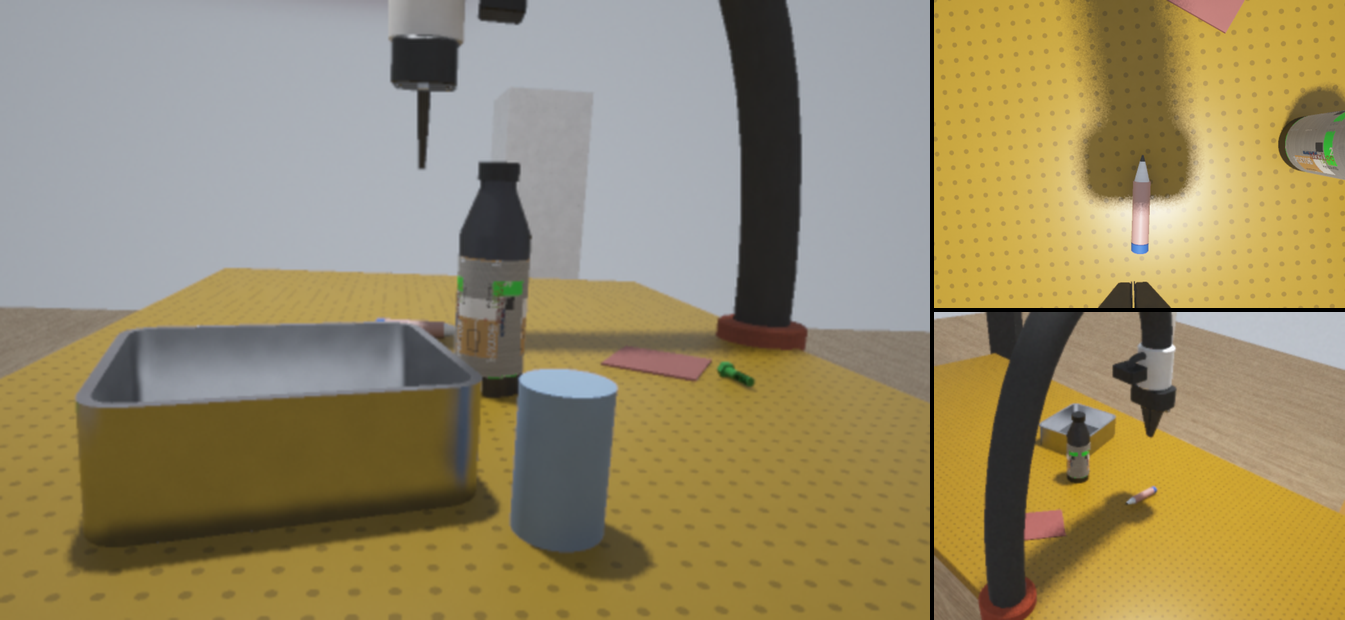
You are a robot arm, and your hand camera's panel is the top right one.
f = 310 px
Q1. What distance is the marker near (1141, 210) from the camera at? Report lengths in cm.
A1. about 28.3 cm

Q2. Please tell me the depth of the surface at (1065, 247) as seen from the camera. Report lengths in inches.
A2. about 11.9 in

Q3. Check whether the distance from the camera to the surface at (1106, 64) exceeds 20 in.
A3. no

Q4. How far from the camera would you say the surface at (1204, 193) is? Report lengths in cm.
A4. about 29.8 cm

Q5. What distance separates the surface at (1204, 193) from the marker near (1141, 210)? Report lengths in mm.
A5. about 64 mm

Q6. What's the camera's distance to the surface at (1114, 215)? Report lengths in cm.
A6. about 30.0 cm

